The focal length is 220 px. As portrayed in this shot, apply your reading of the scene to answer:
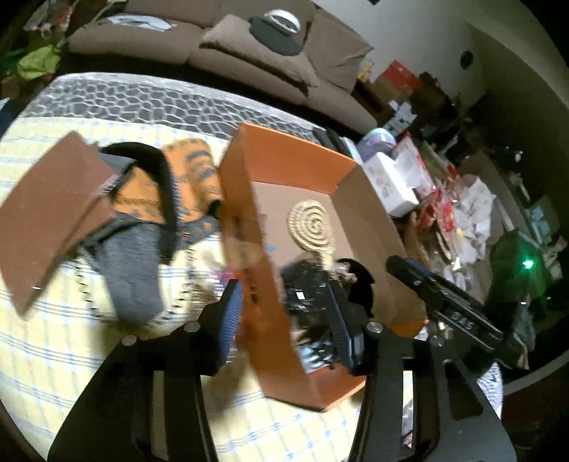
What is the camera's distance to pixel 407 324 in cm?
27.8

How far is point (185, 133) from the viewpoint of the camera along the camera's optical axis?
12.15 inches

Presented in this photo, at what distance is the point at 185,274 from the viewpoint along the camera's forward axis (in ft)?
0.688

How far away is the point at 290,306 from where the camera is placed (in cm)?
20.3

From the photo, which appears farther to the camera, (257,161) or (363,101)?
(363,101)

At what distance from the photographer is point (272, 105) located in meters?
0.945

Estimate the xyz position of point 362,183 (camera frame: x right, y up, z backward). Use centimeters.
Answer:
(14.3, 8.2, -36.9)

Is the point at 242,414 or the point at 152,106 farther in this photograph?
the point at 152,106

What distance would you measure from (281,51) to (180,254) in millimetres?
952

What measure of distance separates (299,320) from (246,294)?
59 mm

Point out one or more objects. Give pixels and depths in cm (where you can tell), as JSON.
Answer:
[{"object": "orange cardboard box", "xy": [284, 160], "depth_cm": 31.1}, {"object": "brown flat lid", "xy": [46, 220]}, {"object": "beige spiral hairbrush", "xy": [311, 222], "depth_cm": 33.6}, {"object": "orange patterned cloth", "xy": [199, 170], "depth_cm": 24.6}]

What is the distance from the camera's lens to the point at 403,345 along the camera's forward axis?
6.5 centimetres

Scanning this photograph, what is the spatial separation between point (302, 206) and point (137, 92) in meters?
0.392

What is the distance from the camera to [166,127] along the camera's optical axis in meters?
0.289

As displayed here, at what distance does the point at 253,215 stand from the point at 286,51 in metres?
0.950

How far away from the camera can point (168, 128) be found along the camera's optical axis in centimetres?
29.0

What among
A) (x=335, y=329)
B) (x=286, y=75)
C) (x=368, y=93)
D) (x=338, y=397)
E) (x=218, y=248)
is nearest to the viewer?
(x=335, y=329)

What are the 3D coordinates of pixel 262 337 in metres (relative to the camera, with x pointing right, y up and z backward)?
(-0.018, -0.095, -0.175)
